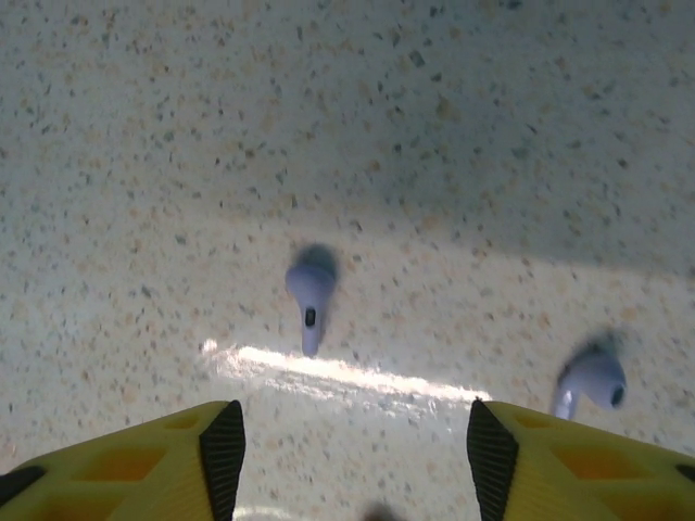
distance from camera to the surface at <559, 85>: 11.6 centimeters
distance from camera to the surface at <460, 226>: 13.1 centimeters
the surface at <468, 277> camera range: 13.4 centimeters
